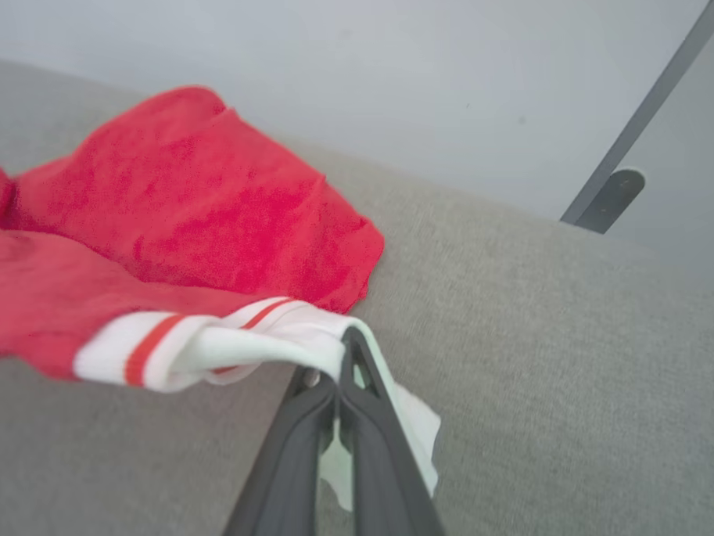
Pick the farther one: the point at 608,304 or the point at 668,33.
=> the point at 668,33
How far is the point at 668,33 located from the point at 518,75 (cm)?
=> 12.8 cm
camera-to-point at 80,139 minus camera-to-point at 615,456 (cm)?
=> 11.8 cm
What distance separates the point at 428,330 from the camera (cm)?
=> 24.3 cm
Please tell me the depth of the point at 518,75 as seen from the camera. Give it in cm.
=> 42.5 cm
